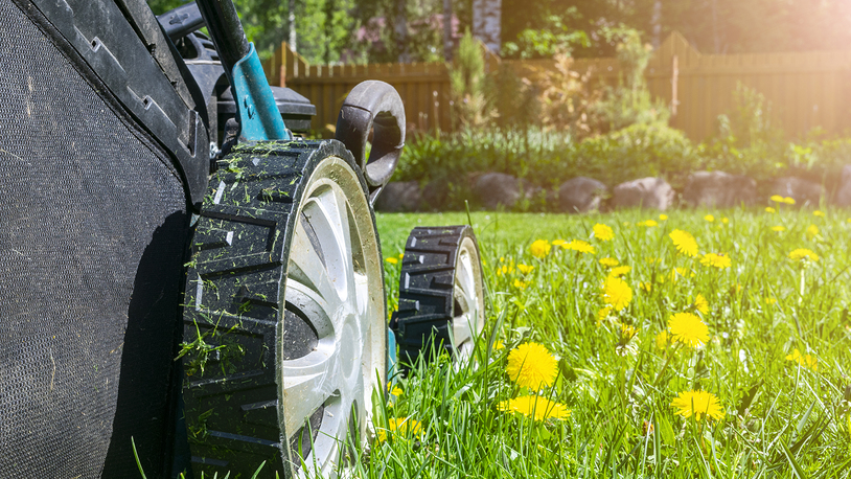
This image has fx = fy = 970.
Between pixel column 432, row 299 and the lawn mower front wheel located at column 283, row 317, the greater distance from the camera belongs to pixel column 432, row 299.
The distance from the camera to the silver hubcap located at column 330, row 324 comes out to sixty-six centimetres.
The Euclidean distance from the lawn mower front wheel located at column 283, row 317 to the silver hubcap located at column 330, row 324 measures four centimetres.
